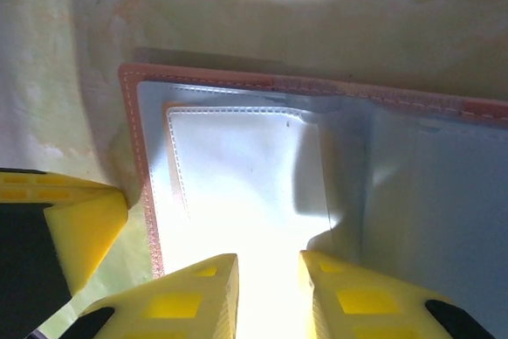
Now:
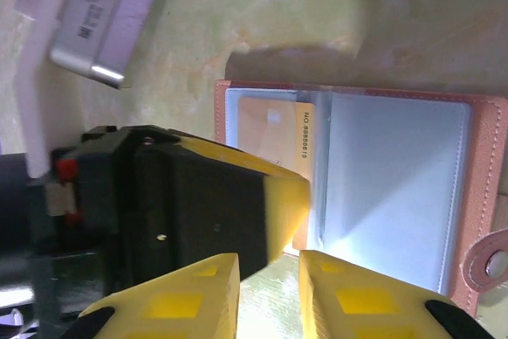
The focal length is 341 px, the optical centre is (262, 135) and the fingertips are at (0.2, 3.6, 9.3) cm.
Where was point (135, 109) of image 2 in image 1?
[18, 87]
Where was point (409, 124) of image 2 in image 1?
out of view
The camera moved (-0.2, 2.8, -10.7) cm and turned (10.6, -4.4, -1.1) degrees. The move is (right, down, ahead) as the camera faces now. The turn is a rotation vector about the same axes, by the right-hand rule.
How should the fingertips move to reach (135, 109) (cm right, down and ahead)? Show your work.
Same point in image 1: (18, 87)
Lens distortion: small
Corrected for the turn = (18, 87) rotated by (-10.6, 4.4, 1.1) degrees = (58, 147)
Disparity in x = 58 − 135 = -77 px
Pixels from centre = 58 − 262 = -204 px
Depth = (focal length × move right − pixels from centre × move ahead) ÷ disparity = (341 × (-0.2) − (-204) × (-10.7)) ÷ (-77) = (-68.2 − 2182.8) ÷ (-77) = -2251 ÷ (-77) = 29.2 cm
Right of the camera = (x − centre x) × depth ÷ focal length = (135 − 262) × 29.2 ÷ 341 = -10.9 cm
Down from the camera = (y − centre y) × depth ÷ focal length = (109 − 135) × 29.2 ÷ 341 = -2.2 cm
From the fingertips = (right, down, depth) − fingertips = (-10.9, -2.2, 29.2) − (0.2, 3.6, 9.3) = (-11.1, -5.8, 19.9) cm
Is that point where the fingertips would close? no
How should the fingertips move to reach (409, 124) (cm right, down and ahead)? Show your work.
Same point in image 1: out of view, so can't triangulate
Estimated depth ≈ 14.8 cm
Right of the camera = (x − centre x) × depth ÷ focal length = (409 − 262) × 14.8 ÷ 341 = 6.4 cm
Down from the camera = (y − centre y) × depth ÷ focal length = (124 − 135) × 14.8 ÷ 341 = -0.5 cm
From the fingertips = (right, down, depth) − fingertips = (6.4, -0.5, 14.8) − (0.2, 3.6, 9.3) = (6.2, -4.1, 5.5) cm
Is that point where the fingertips would close? no
